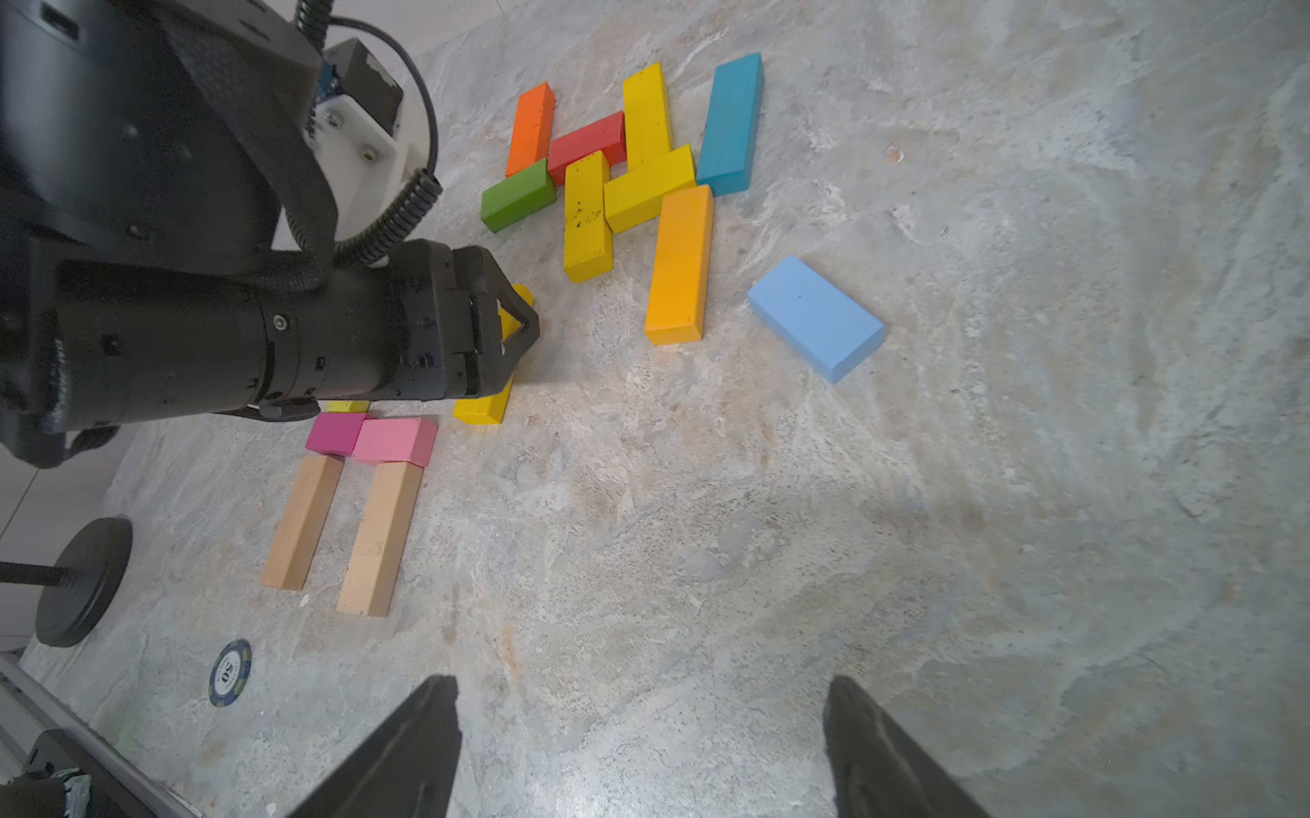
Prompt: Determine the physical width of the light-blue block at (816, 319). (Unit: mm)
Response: It's about 32mm across.

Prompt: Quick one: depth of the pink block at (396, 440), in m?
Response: Estimated at 0.313m.

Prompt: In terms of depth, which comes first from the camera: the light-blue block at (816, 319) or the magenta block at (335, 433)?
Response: The closer one is the light-blue block.

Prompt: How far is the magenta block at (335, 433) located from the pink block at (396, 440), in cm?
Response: Looks like 7.2cm.

